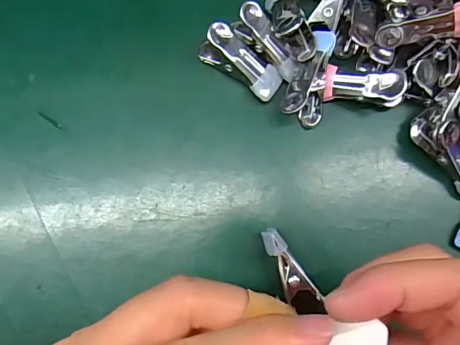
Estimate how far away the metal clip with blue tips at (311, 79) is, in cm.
25.5
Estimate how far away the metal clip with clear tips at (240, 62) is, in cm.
26.4
